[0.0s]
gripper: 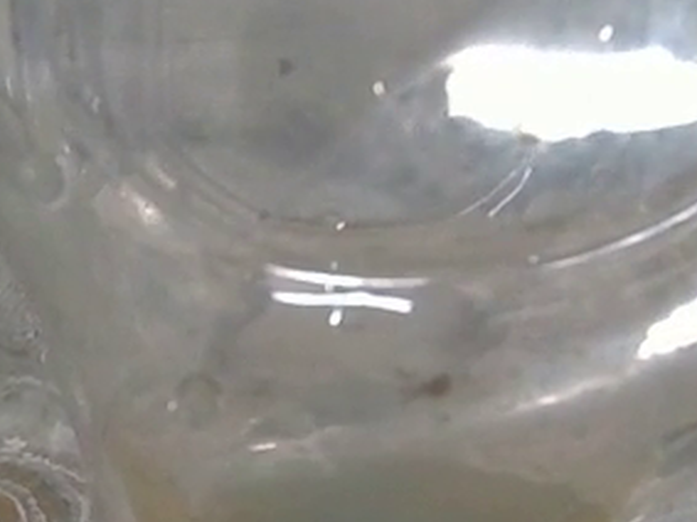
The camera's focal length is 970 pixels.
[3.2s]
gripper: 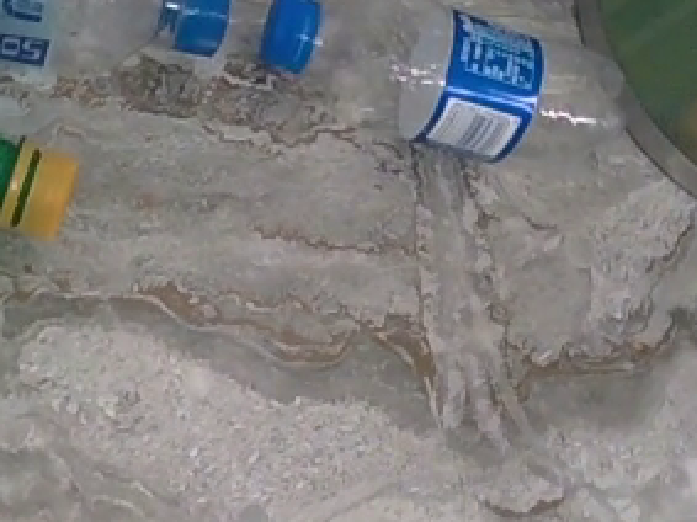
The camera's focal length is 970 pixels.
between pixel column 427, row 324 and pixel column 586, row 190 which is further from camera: pixel column 586, row 190
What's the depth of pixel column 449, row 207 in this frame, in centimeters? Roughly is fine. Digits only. 44
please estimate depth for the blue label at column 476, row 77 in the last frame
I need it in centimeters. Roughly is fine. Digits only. 40
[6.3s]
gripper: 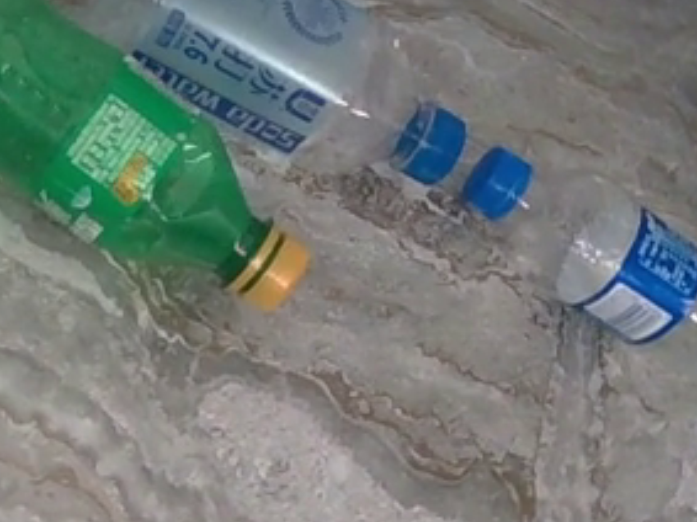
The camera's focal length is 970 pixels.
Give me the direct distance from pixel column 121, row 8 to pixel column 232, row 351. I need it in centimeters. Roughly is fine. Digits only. 13
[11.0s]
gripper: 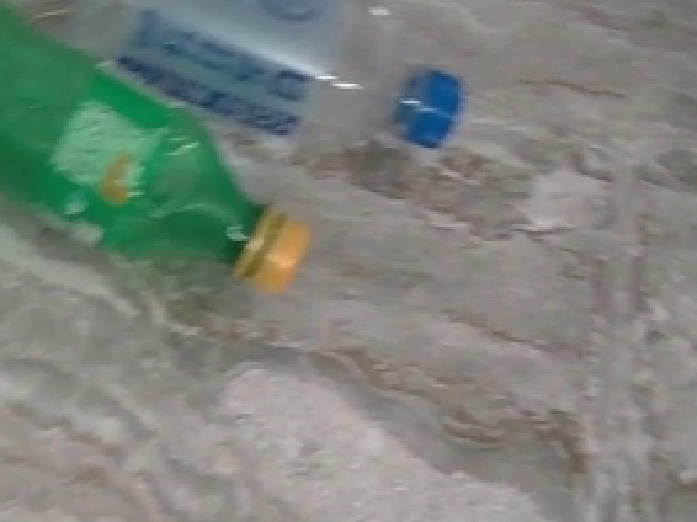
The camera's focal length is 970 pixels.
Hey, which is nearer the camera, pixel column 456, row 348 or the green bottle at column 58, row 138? green bottle at column 58, row 138
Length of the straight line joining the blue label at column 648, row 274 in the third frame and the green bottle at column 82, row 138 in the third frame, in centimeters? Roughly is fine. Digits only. 26
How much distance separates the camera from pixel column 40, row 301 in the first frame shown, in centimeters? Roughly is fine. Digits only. 31
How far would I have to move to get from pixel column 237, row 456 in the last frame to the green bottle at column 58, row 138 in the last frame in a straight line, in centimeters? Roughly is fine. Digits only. 13
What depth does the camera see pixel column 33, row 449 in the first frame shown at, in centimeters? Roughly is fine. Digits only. 29
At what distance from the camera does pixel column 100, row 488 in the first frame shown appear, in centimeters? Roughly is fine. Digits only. 29
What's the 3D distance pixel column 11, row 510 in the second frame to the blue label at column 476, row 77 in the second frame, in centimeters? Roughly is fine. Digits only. 24
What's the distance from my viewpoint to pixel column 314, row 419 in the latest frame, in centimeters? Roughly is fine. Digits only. 38
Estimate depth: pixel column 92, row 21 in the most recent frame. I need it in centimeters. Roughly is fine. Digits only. 37
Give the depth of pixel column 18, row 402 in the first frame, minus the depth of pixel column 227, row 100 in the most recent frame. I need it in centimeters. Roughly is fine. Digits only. -10
